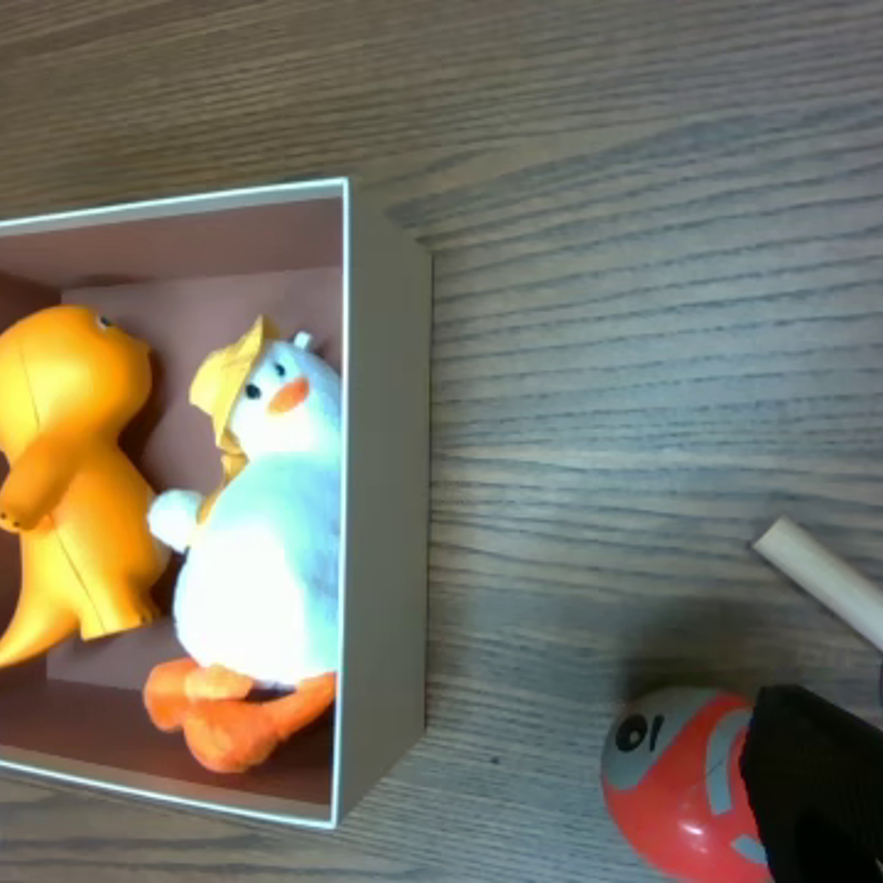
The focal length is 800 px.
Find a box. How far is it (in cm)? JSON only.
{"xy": [185, 266], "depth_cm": 33.8}
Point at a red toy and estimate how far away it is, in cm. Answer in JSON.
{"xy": [675, 739], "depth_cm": 23.1}
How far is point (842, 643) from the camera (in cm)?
26.1
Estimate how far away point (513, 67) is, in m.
0.313
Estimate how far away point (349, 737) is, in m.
0.234
